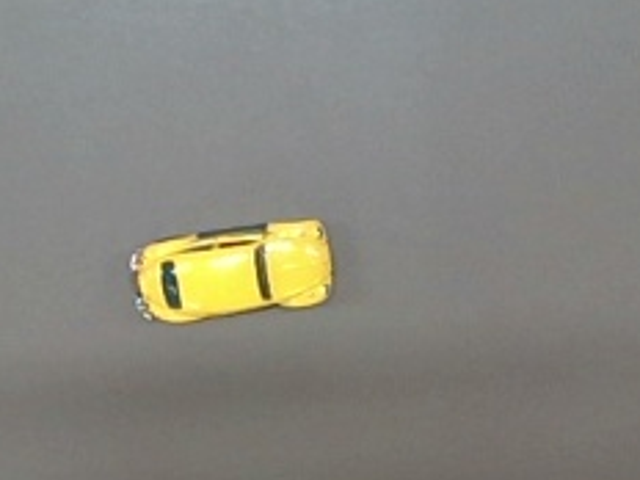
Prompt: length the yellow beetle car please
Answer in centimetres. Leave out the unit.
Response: 11.0

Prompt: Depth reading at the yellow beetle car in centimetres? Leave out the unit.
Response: 56.8

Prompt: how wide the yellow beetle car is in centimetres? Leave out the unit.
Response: 4.5

